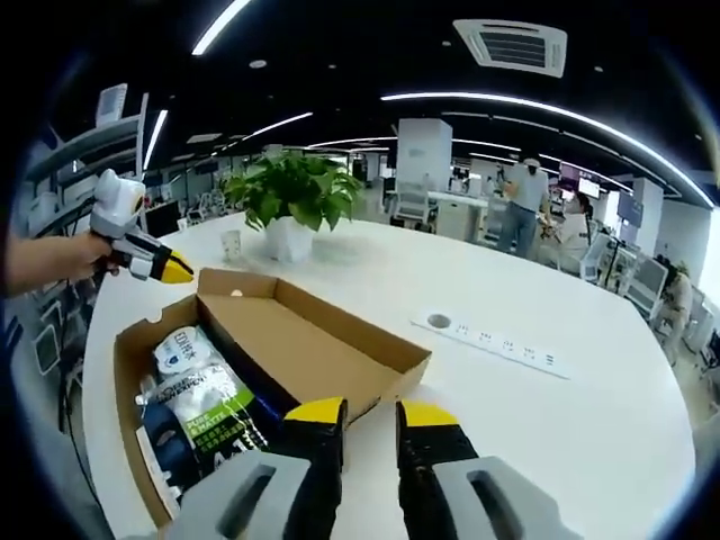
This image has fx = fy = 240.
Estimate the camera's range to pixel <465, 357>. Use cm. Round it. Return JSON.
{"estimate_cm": 32}
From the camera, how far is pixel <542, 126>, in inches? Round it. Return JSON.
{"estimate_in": 124}
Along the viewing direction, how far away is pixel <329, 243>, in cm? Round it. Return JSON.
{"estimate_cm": 79}
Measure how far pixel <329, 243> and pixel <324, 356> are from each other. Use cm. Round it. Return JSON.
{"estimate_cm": 58}
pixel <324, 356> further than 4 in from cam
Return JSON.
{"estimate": true}
